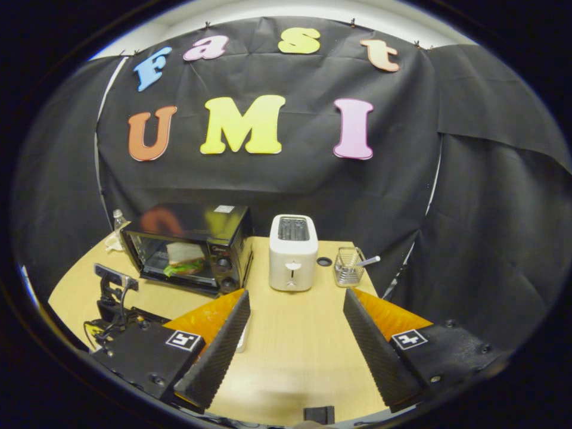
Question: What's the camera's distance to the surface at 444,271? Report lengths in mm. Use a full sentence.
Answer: The depth of the surface at 444,271 is 542 millimeters.

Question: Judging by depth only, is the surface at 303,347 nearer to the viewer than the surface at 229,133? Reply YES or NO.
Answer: YES.

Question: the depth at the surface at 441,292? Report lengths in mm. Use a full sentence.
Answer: From where the picture was taken, the surface at 441,292 is about 523 millimeters away.

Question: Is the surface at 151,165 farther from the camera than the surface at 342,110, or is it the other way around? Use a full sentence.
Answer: Comparing how far the surface at 151,165 and the surface at 342,110 are from the camera, the farther is the surface at 151,165.

